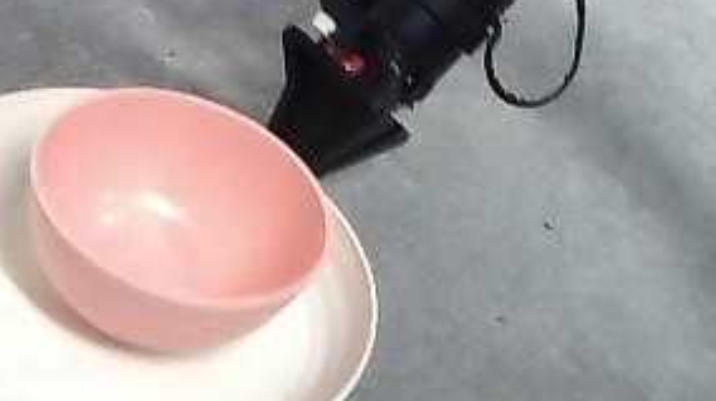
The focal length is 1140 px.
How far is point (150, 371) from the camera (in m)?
0.454
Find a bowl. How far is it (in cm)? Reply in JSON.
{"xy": [182, 223], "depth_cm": 50.3}
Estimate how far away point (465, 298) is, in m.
0.545
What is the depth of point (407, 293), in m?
0.537
